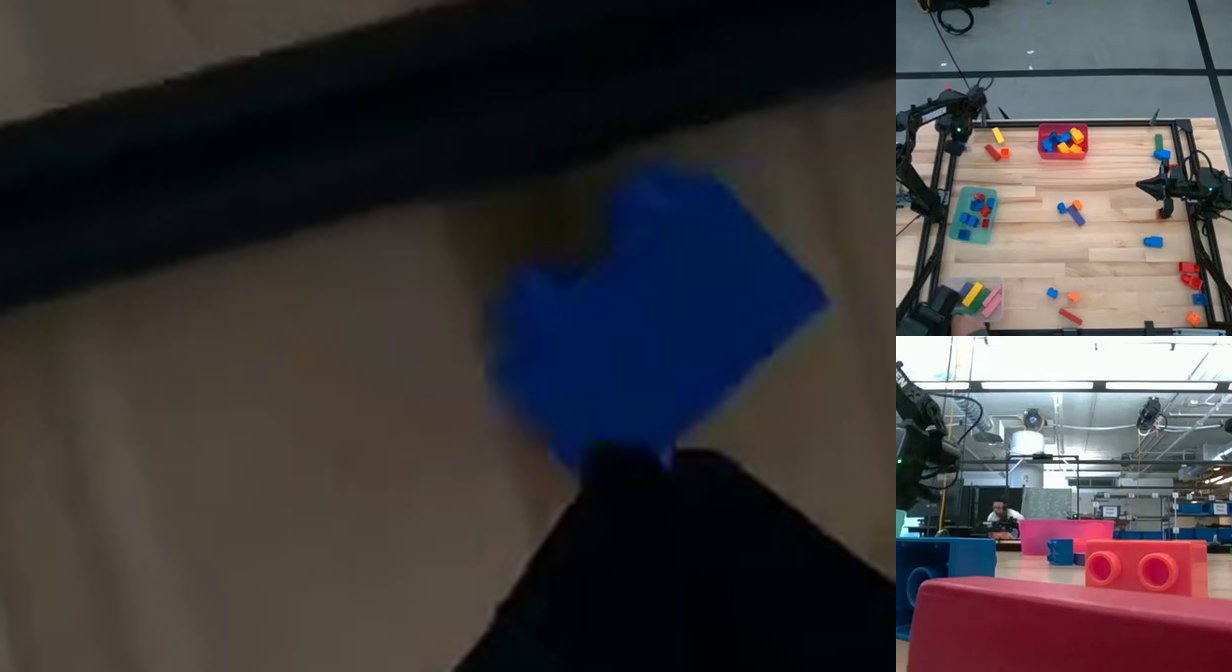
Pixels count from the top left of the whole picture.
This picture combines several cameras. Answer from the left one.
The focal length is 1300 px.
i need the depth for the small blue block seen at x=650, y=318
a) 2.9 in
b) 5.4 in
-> b) 5.4 in
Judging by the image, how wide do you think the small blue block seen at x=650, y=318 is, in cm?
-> 2.0 cm.
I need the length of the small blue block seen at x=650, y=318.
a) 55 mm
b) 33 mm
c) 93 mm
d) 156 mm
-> b) 33 mm
